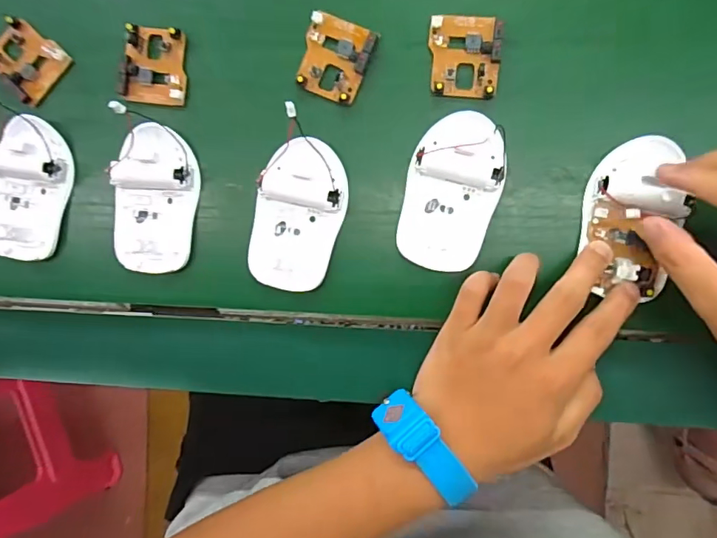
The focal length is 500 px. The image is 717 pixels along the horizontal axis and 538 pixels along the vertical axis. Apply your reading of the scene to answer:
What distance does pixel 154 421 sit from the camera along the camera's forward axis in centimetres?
114.2

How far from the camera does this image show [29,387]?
1021 mm

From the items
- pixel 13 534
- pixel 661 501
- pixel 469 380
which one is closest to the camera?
pixel 469 380

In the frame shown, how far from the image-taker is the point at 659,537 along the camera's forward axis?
1.057 metres

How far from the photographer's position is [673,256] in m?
0.258

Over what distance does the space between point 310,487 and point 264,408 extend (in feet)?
1.070

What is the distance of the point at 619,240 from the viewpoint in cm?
30.6

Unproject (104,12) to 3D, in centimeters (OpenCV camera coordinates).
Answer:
(-17.7, -17.9, 34.6)

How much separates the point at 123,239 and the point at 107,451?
1.084m

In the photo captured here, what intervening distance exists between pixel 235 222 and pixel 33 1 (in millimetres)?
219

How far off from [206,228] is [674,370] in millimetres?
314

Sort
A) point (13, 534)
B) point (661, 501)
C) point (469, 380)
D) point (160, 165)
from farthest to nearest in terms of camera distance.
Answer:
point (661, 501), point (13, 534), point (160, 165), point (469, 380)

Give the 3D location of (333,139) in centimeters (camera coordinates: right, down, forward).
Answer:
(-1.6, -8.6, 32.7)

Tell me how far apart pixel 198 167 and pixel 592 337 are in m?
0.269

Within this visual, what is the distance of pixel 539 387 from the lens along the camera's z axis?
268 mm

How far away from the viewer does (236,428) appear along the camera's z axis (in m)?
0.600

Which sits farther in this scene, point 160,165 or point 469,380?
point 160,165

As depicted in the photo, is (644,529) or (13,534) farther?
(644,529)

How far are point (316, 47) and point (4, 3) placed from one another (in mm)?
231

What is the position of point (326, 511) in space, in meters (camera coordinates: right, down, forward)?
(-0.020, 0.148, 0.301)

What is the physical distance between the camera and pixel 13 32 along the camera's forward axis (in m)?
0.345

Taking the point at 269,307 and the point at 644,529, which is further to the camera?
the point at 644,529

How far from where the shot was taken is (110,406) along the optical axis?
3.979 feet
